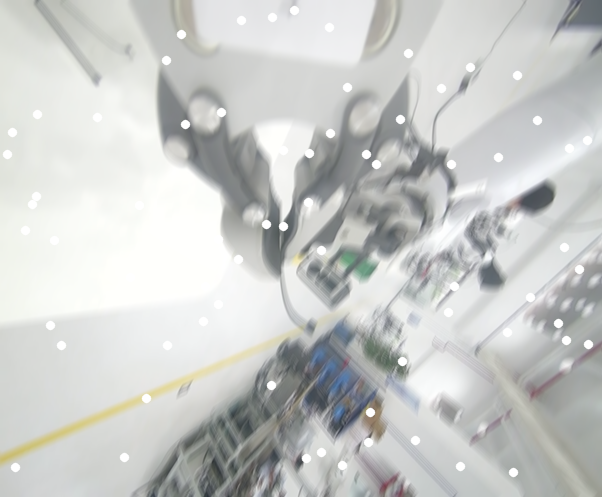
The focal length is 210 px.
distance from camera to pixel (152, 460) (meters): 2.66
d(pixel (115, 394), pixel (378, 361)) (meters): 5.03
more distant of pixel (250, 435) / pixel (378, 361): pixel (378, 361)
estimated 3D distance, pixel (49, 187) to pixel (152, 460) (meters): 3.80
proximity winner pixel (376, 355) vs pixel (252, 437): pixel (252, 437)
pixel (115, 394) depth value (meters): 1.55
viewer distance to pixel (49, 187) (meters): 0.24
